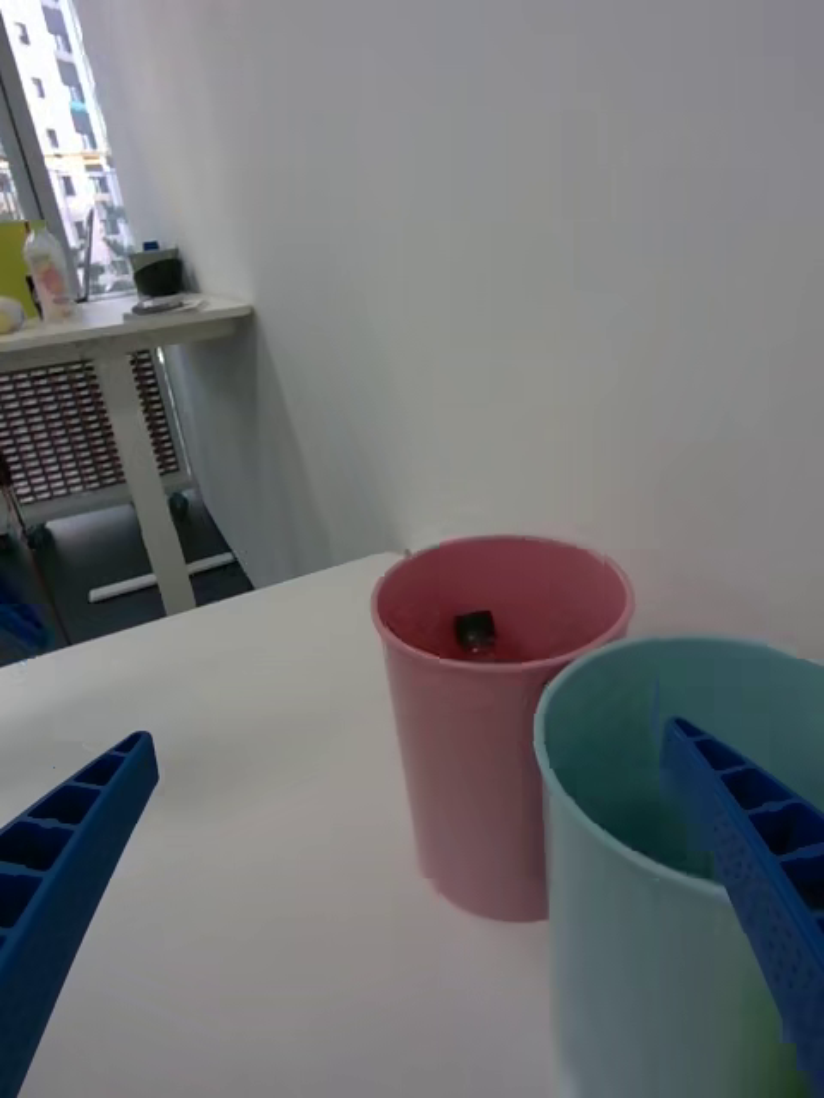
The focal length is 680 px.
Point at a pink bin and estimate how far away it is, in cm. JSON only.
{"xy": [472, 783], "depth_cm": 41.0}
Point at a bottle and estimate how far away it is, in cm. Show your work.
Pixel: (47, 265)
Endpoints: (34, 277), (66, 267)
Apparent span = √((66 - 34)² + (277 - 267)²) = 34 px
Actual span ≈ 7.0 cm
Distance = focal length × actual span / apparent span = 680 × 7.0 / 34 = 140.0 cm
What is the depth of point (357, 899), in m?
0.492
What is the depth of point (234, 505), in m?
2.459
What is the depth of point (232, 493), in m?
2.422
